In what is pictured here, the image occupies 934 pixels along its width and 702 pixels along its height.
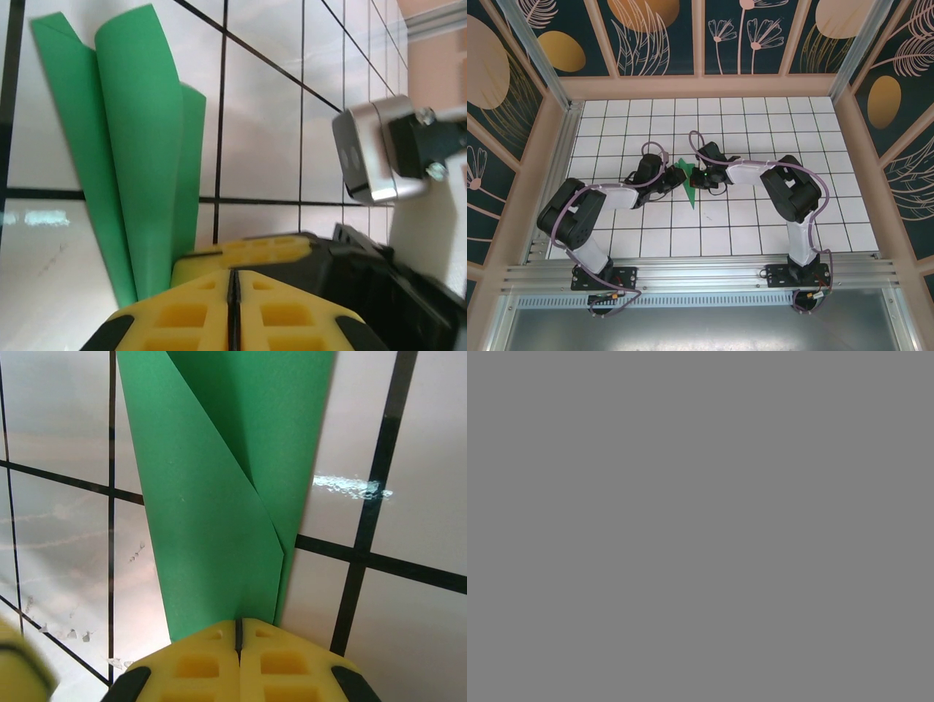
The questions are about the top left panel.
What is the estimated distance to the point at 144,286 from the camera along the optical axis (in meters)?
0.12

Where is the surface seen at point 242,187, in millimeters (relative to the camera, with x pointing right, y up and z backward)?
(6, -8, -184)

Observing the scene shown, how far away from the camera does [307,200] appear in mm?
253

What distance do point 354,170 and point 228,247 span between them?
68 millimetres

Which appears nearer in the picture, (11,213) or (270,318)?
(270,318)

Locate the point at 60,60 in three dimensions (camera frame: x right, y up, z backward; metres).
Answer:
(-0.062, 0.041, -0.103)

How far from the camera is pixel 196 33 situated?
6.17 inches

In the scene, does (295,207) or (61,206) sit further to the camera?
(295,207)

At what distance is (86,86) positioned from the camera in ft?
0.36

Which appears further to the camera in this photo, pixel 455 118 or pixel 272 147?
pixel 272 147

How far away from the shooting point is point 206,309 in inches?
2.69

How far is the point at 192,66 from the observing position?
15.4 cm

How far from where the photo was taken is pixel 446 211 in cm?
10.5

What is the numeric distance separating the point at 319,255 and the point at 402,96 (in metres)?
0.07

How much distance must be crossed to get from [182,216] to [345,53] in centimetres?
29.5

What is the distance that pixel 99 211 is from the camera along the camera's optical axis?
113 millimetres

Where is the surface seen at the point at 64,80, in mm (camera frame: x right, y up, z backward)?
(-61, 34, -104)

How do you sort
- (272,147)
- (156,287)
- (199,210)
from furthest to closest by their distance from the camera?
(272,147)
(199,210)
(156,287)

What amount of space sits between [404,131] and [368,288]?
0.06m

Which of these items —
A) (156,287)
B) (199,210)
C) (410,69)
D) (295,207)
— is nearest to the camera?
(156,287)

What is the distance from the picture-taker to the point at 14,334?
0.302 ft

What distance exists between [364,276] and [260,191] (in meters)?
0.10

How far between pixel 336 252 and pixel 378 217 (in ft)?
1.19
